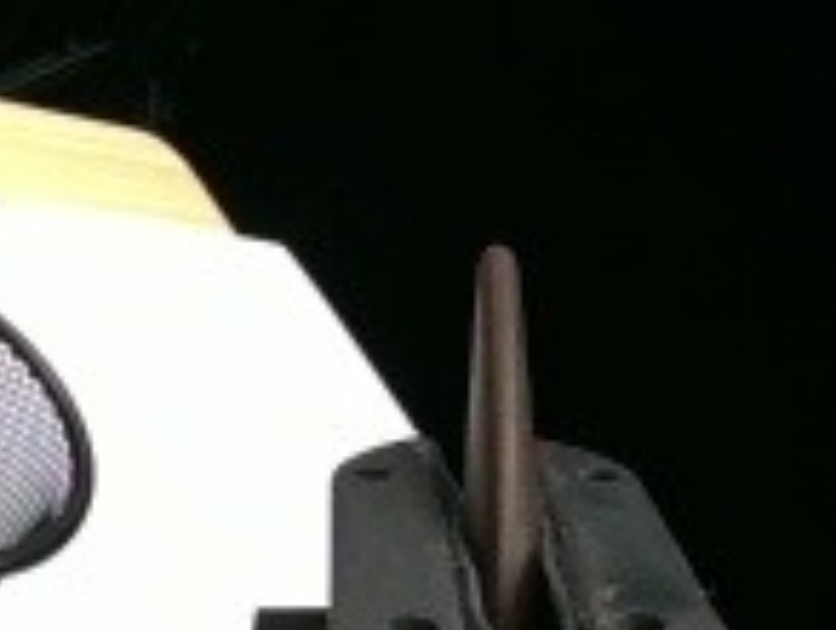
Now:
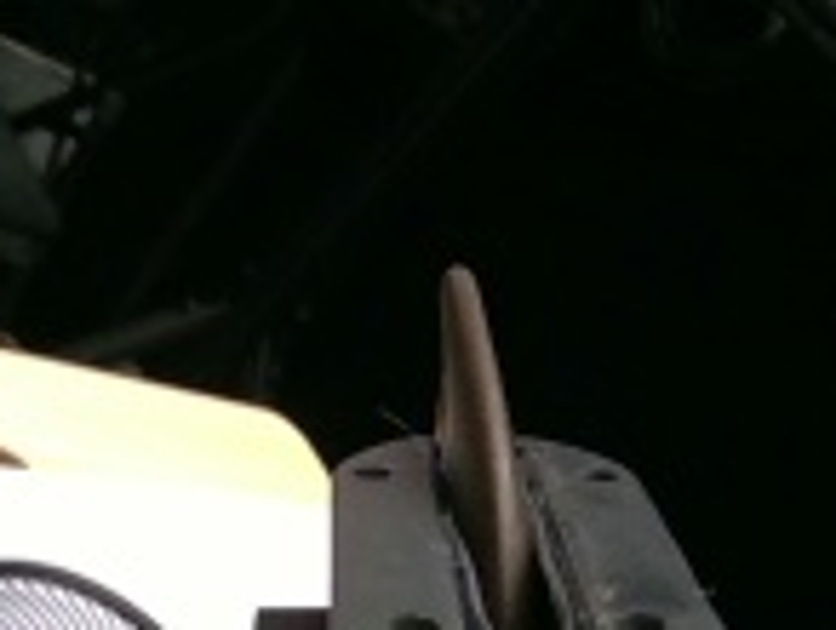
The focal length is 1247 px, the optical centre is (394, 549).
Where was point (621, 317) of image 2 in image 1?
[528, 32]
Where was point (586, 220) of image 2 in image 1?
out of view
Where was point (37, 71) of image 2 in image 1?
out of view
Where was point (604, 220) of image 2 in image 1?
out of view
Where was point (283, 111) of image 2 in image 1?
out of view
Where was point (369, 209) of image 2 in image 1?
out of view
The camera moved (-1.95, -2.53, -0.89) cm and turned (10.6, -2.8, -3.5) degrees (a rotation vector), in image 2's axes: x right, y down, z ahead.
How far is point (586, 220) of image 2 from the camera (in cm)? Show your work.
In image 1: out of view, so can't triangulate
Depth ~ 135.0 cm
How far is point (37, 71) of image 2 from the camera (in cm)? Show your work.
In image 1: out of view, so can't triangulate
Depth ~ 220.0 cm
